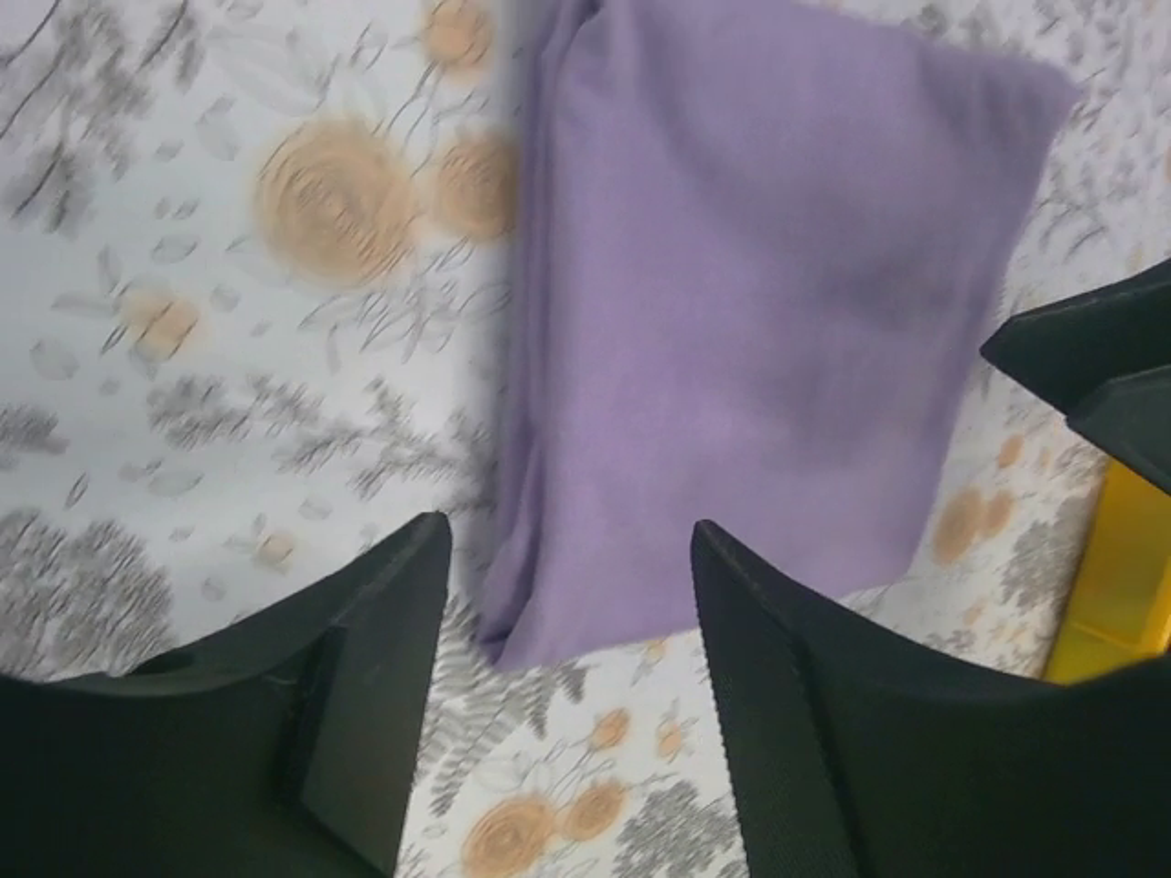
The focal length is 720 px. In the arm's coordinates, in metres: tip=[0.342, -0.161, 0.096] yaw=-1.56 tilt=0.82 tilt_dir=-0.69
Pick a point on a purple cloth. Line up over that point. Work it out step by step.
Purple cloth: pixel (778, 196)
Going straight down, the gripper lands at: (416, 443)
Offset right in the picture ≈ 0.135 m
Offset up in the picture ≈ 0.073 m
Picture right, in the arm's axes = (cos(yaw), sin(yaw)) = (cos(-1.56), sin(-1.56)) = (0.011, -1.000)
Picture up, in the arm's axes = (-sin(yaw), cos(yaw)) = (1.000, 0.011)
Move = offset right · picture right + offset up · picture up = 0.135 · (0.011, -1.000) + 0.073 · (1.000, 0.011) = (0.074, -0.134) m
Target = tip + move = (0.342, -0.161) + (0.074, -0.134) = (0.416, -0.295) m
Length of the move = √(0.074² + (-0.134)²) = 0.153 m
Already lined up (within 0.02 m)? 0.153 ≥ 0.02, so no
